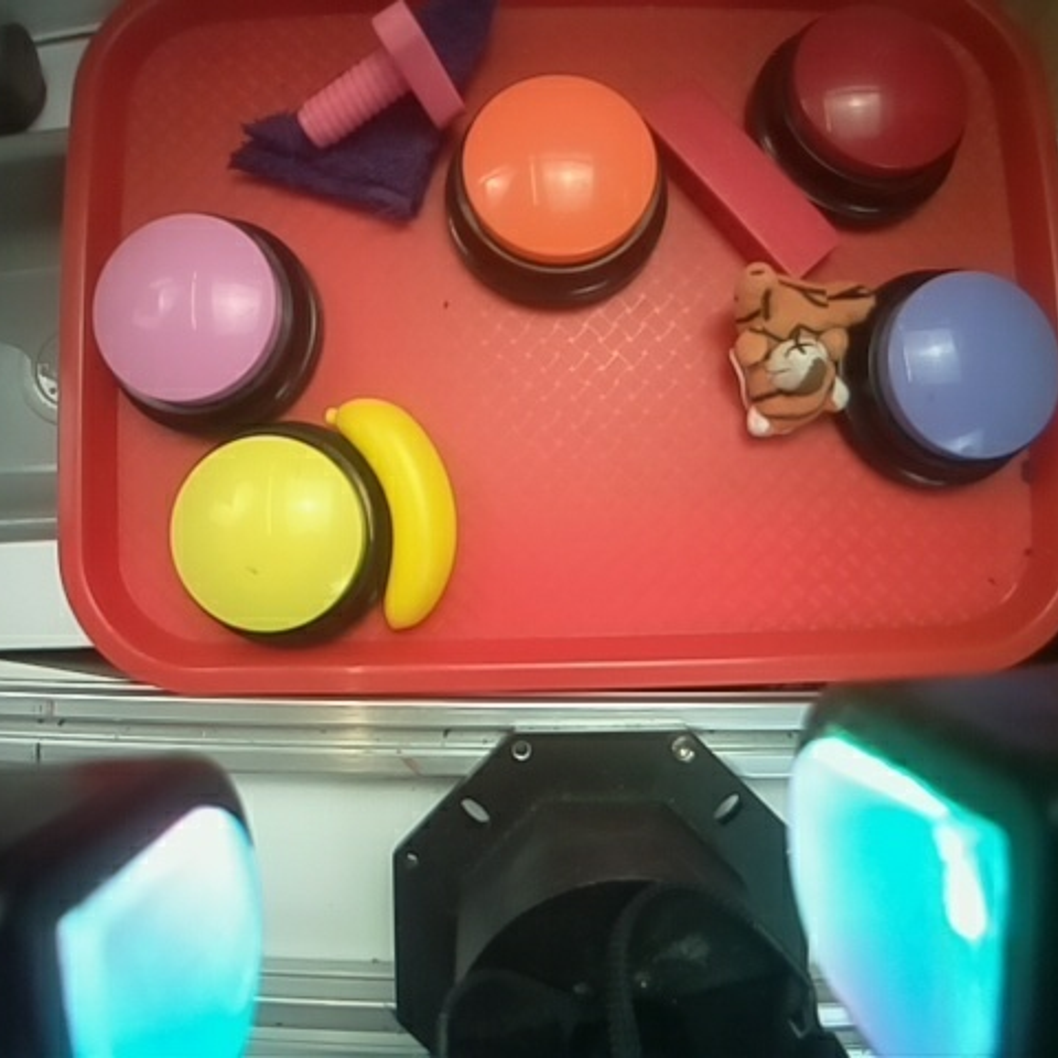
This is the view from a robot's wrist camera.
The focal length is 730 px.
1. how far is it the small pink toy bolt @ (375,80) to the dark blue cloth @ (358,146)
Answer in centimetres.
2.7cm
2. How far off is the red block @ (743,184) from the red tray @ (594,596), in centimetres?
17.3cm
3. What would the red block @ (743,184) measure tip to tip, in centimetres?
9.1cm
